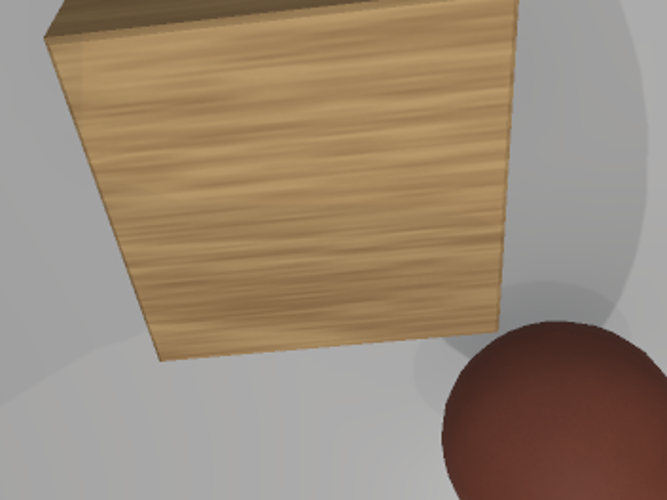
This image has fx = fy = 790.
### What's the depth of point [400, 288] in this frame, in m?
0.122 meters

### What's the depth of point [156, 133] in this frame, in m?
0.105 meters

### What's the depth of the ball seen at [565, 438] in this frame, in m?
0.164 meters

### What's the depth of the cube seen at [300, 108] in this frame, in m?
0.103 meters

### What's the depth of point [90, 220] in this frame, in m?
0.183 meters

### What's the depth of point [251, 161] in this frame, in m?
0.108 meters

